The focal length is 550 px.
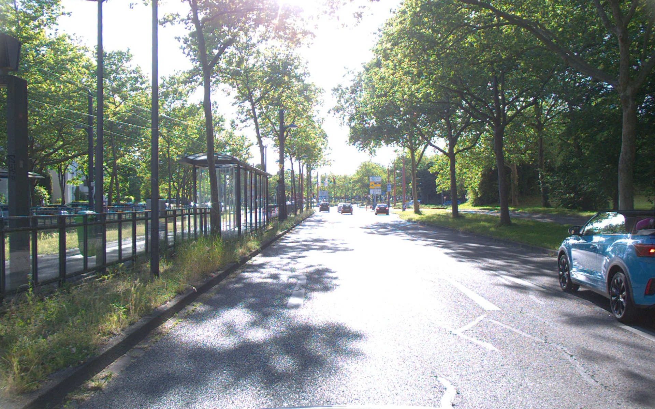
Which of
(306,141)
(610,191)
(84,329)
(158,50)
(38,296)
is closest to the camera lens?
(84,329)

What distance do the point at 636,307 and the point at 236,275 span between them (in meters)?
7.28

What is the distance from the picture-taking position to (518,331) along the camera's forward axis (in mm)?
6647

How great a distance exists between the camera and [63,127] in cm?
4316

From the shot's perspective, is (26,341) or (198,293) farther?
(198,293)

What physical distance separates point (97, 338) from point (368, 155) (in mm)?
60174

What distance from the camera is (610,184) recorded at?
33723mm

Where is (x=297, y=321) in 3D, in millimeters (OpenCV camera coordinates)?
(-443, 1458, 6989)

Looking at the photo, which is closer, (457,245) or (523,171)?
(457,245)

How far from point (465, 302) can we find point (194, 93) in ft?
72.4

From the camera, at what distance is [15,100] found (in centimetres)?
700

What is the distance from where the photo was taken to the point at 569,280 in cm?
1005

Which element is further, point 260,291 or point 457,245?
point 457,245

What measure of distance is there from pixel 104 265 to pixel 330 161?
69.5 m

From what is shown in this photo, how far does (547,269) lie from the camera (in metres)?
12.9

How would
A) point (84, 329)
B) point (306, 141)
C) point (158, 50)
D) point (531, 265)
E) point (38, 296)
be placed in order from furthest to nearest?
point (306, 141) > point (531, 265) > point (158, 50) > point (38, 296) > point (84, 329)

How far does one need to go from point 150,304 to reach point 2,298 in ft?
5.33

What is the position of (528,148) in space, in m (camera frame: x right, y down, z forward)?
(20.86, -5.41, 58.78)

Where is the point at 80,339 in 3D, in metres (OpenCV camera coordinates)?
(-2.38, 1.24, 5.20)

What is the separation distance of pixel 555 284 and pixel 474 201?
60923 millimetres

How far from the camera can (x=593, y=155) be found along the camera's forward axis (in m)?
33.6

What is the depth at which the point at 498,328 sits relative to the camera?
6.83 meters

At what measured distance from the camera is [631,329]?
6.83 meters
